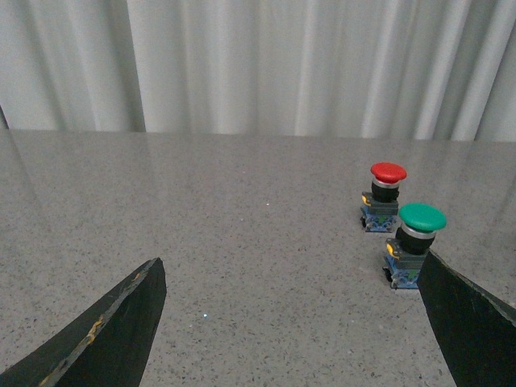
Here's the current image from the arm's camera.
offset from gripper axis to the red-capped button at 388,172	right by 13.3 cm / down by 8.4 cm
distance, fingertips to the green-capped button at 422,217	21.3 cm
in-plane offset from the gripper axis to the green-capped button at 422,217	right by 12.9 cm / down by 8.3 cm
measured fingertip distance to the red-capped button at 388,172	28.5 cm
